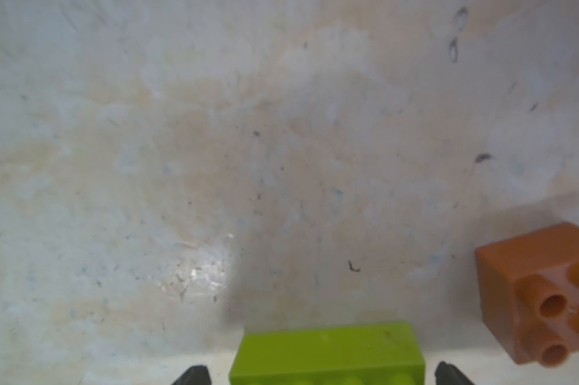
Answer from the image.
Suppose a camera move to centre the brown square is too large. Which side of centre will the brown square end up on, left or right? left
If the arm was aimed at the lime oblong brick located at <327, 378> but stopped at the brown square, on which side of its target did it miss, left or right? right
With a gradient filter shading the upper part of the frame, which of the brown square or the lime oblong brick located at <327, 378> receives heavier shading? the brown square
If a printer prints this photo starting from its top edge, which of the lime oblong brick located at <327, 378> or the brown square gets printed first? the brown square
